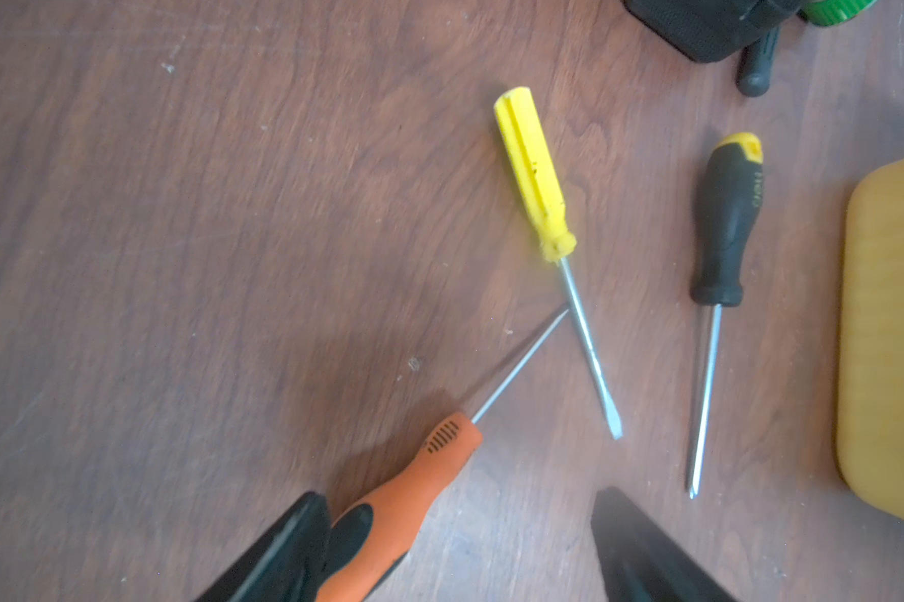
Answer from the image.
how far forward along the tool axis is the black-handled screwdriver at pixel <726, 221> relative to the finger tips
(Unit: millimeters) 118 mm
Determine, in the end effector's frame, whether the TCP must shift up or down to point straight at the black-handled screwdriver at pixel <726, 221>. up
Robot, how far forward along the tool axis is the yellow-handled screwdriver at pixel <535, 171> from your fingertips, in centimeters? 9.2 cm
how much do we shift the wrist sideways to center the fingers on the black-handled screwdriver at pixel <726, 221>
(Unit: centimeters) right by 14.0 cm
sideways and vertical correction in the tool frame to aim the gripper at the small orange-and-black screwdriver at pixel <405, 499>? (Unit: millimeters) left by 21 mm, down by 26 mm
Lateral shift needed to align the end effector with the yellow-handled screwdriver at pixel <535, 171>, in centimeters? right by 3.0 cm
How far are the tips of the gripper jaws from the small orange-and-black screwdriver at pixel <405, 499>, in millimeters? 38 mm
